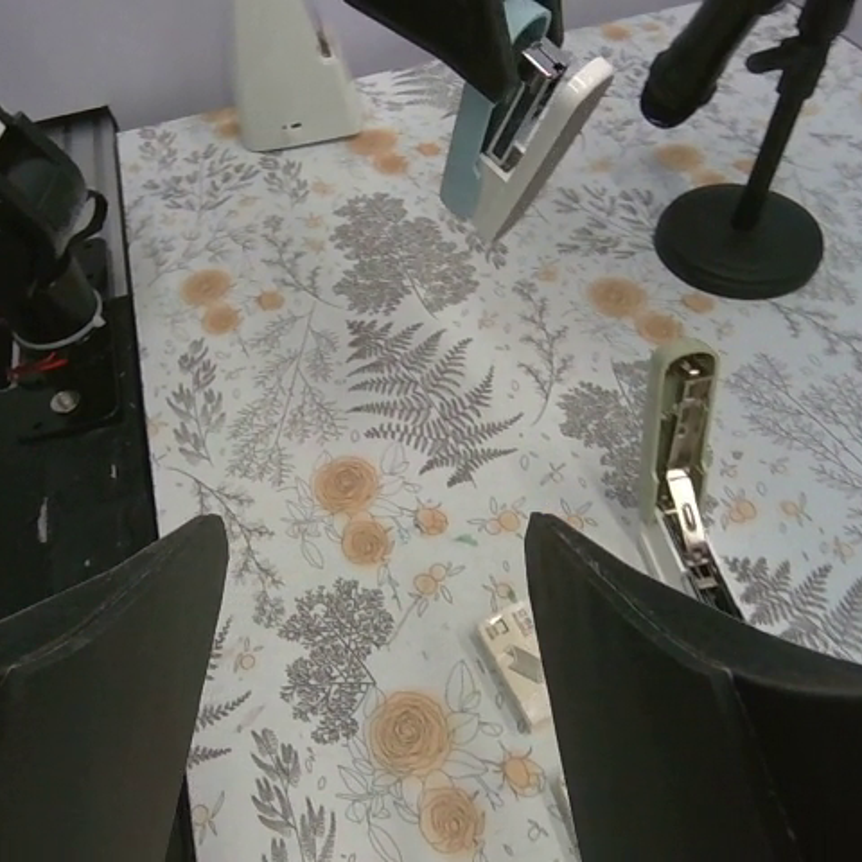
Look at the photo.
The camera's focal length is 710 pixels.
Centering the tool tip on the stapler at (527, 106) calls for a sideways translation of 58 millimetres right.
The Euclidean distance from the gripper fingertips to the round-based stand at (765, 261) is 449 millimetres.
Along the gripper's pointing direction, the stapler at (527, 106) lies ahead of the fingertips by 197 millimetres.
